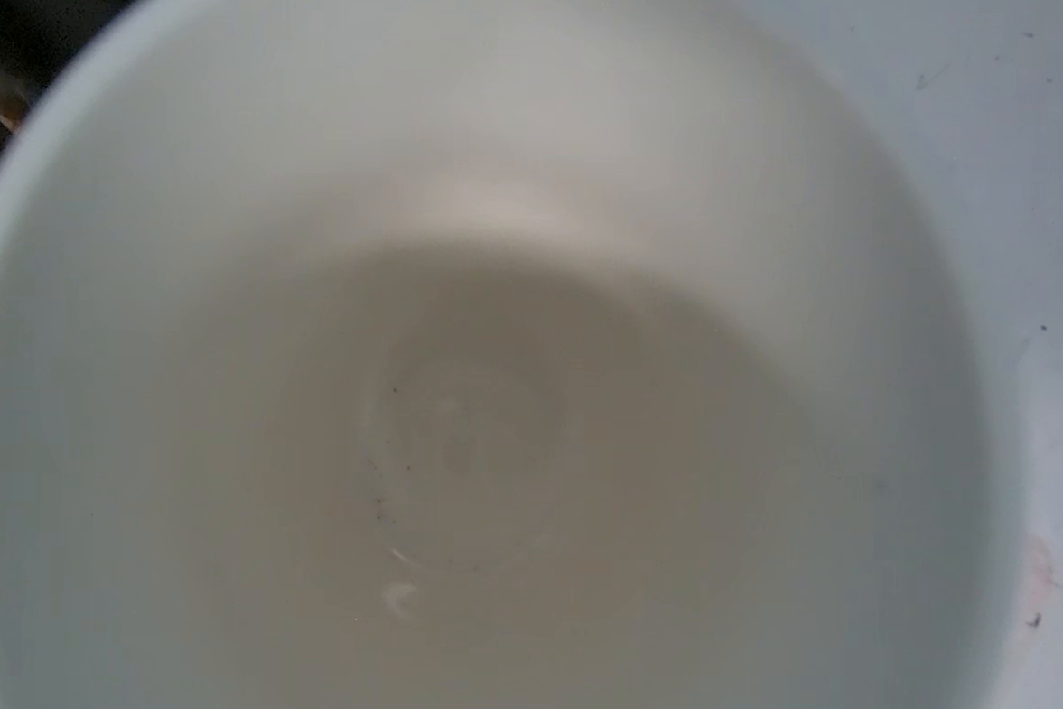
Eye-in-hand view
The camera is 19.4 centimetres above the table.
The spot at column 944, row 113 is 0.0 centimetres above the table.
